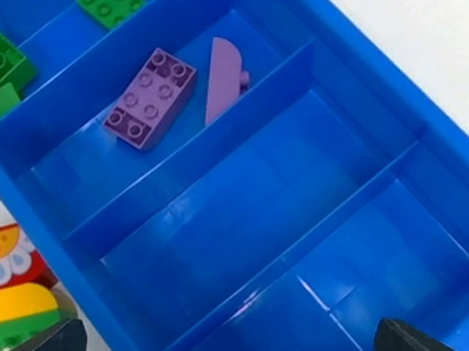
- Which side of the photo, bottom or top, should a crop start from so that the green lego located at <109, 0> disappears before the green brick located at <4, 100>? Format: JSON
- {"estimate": "top"}
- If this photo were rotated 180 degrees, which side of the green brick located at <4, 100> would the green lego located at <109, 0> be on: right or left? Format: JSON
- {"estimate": "left"}
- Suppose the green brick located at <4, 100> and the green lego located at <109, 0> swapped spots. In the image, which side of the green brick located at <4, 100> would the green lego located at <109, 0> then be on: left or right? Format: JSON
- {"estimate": "left"}
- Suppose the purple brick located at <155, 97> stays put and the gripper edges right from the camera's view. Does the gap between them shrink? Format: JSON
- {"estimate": "no"}
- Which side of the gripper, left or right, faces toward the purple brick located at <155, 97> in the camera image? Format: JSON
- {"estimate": "left"}
